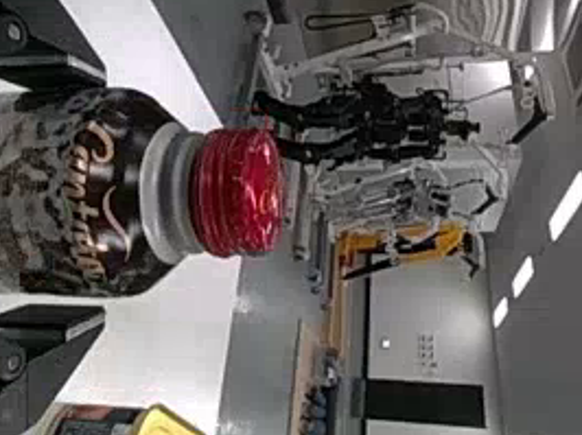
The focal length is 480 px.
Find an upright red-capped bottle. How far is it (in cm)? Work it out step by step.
Position in the image: (246, 195)
Opposite edges: (97, 92), (97, 296)
Size in the image = 296 - 92 = 204 px
True size ≈ 6.1 cm
Depth = focal length × true size / size in the image = 480 × 6.1 / 204 = 14.4 cm
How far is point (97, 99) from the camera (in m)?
0.139
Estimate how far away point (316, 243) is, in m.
4.805
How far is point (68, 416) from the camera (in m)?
0.240
